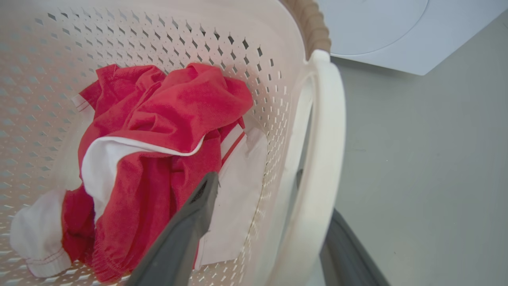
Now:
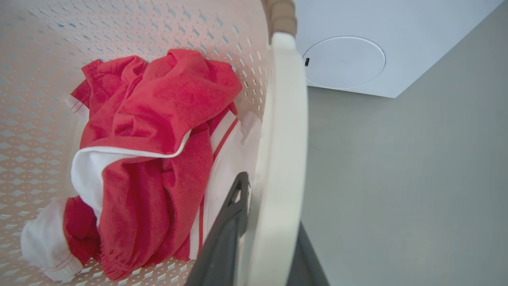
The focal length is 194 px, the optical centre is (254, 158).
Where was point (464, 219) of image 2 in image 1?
[436, 231]
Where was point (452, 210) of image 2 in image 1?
[423, 221]
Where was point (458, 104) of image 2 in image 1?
[422, 109]
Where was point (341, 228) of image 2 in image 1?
hidden
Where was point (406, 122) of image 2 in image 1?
[373, 124]
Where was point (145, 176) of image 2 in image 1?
moved
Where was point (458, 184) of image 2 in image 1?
[428, 192]
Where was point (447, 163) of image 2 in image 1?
[415, 169]
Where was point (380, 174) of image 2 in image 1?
[347, 180]
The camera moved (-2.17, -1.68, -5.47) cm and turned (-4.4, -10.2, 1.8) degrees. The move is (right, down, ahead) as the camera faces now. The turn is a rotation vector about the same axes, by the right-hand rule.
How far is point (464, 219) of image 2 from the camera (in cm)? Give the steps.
In image 1: (436, 231)
Lens distortion: too large to triangulate
Depth ≈ 23.3 cm
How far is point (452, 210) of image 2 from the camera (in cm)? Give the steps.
In image 1: (423, 221)
Lens distortion: too large to triangulate
Depth ≈ 23.8 cm
